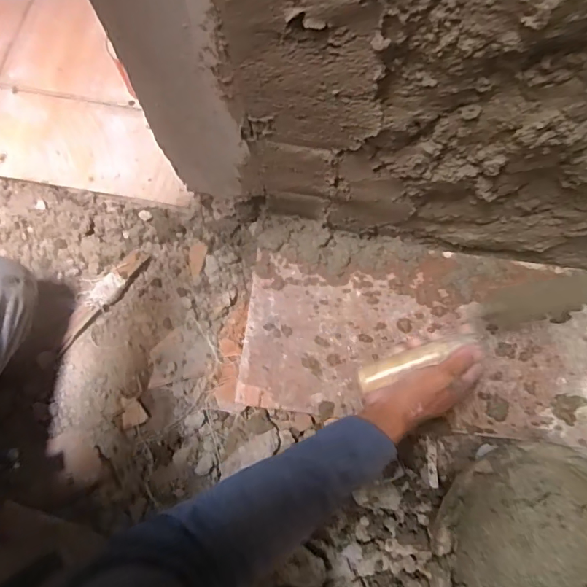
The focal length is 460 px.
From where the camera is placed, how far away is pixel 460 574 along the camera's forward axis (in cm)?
51.7

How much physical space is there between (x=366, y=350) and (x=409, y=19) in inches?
16.89

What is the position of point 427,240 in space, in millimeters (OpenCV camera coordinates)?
(212, -84, 717)

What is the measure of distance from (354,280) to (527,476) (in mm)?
335

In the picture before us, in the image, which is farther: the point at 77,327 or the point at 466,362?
the point at 77,327

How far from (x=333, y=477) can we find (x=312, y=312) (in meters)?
0.287

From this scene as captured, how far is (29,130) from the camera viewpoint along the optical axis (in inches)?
32.22

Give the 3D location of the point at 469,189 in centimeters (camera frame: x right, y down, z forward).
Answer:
(20.7, -12.2, 53.2)

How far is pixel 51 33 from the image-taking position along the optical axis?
0.885m

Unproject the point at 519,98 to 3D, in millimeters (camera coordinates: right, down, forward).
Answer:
(196, -169, 391)

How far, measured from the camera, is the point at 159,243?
30.02 inches

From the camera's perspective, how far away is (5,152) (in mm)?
810

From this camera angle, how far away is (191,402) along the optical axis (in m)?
0.676

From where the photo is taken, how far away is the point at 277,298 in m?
0.672

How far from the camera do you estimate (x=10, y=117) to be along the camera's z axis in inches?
32.57

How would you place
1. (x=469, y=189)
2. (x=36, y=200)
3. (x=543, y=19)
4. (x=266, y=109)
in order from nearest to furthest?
(x=543, y=19)
(x=266, y=109)
(x=469, y=189)
(x=36, y=200)

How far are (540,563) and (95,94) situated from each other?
986 mm

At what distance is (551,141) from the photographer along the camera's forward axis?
414 mm

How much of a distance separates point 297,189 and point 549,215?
32.7cm

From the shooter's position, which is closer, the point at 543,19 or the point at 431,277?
the point at 543,19

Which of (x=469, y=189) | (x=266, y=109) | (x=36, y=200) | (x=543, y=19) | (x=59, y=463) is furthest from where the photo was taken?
(x=36, y=200)

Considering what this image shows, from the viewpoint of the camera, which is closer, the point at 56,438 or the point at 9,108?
the point at 56,438

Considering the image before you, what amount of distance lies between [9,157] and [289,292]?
0.556 m
